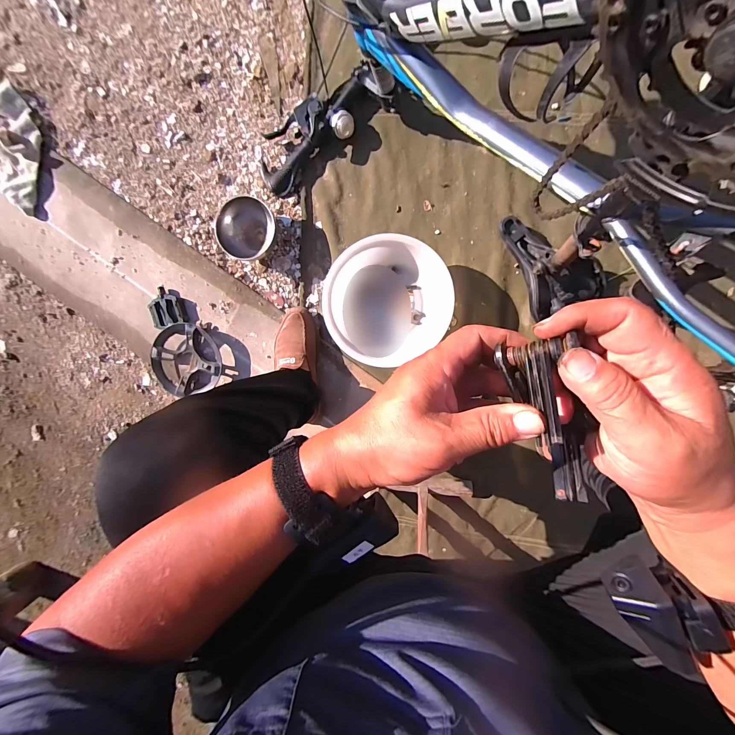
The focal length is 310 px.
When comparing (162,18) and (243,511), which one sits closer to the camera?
(243,511)

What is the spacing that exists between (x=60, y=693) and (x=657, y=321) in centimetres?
36.1

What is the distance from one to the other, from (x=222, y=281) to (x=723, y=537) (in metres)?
0.813

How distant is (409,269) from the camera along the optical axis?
2.143 ft

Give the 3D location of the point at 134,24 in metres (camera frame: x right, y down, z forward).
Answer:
(-0.479, -0.704, 0.638)

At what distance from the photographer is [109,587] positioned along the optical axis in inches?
7.61

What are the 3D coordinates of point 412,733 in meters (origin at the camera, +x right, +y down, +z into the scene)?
(0.025, 0.199, 0.168)

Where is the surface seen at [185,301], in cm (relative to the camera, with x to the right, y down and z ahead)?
(-42.6, -15.6, 72.8)

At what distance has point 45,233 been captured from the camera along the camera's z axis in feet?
2.341

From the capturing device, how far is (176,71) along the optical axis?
650 mm

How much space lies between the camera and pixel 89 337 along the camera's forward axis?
77.3 cm

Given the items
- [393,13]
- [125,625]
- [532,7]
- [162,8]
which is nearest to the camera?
[125,625]

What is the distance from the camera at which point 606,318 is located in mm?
168

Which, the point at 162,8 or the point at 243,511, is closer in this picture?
the point at 243,511

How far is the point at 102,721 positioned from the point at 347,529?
0.501 ft

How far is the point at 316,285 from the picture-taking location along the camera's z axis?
709 mm

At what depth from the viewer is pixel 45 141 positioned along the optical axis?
0.675 meters

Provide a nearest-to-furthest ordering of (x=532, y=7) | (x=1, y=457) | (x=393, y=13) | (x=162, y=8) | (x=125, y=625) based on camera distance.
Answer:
1. (x=125, y=625)
2. (x=532, y=7)
3. (x=393, y=13)
4. (x=162, y=8)
5. (x=1, y=457)

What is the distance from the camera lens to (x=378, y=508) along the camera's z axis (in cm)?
24.3

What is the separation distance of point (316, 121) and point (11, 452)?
4.004ft

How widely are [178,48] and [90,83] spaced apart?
7.99 inches

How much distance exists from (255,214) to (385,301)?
33.3cm

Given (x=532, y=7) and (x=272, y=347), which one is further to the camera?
(x=272, y=347)
